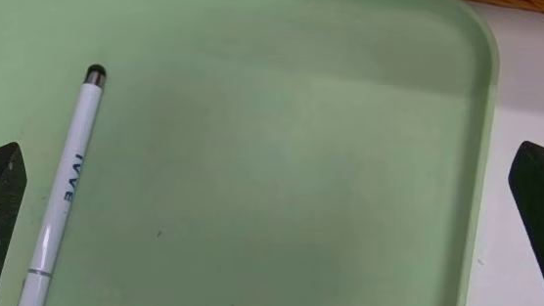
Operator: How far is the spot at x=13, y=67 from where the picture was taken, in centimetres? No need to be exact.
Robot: Around 29 cm.
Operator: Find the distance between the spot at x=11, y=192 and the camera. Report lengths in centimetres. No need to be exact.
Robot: Around 12 cm.
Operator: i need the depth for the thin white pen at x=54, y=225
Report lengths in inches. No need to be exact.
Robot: Around 10 in.
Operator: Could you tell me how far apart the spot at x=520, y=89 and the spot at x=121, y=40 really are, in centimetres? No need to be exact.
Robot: Around 18 cm.
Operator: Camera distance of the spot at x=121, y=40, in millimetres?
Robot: Around 290 mm.
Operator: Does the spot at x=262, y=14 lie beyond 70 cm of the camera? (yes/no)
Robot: No.
